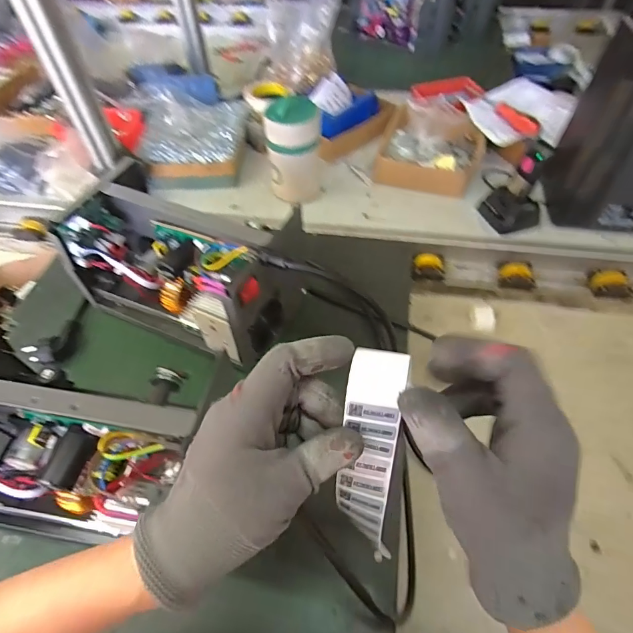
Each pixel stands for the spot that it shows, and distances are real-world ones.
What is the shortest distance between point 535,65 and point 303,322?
49.61 inches

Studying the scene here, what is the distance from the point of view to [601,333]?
0.70 metres

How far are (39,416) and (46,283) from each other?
1.160 feet

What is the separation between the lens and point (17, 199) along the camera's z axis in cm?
83.7

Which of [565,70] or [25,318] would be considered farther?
[565,70]

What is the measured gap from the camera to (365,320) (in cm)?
59.7

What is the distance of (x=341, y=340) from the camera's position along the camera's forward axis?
221 mm

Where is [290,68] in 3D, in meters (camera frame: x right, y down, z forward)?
(-0.058, -0.547, 0.890)

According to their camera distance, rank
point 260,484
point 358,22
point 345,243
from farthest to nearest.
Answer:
point 358,22 → point 345,243 → point 260,484

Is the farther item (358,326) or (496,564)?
(358,326)

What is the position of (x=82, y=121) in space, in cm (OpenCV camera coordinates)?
(-37.5, -31.2, 64.7)

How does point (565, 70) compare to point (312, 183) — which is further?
point (565, 70)

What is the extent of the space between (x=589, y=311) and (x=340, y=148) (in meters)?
0.56

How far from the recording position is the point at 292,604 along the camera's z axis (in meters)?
0.39

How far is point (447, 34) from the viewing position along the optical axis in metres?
1.16

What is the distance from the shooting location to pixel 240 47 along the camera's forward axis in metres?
1.53

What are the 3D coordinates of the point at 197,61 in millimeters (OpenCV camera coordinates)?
(-296, -633, 1003)

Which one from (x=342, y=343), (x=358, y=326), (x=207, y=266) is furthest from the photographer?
(x=358, y=326)

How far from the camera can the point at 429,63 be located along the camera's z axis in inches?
45.51

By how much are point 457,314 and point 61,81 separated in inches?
28.19

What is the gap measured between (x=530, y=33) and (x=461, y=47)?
0.40 meters

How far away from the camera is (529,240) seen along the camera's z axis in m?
0.70

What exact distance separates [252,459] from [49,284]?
0.59 meters
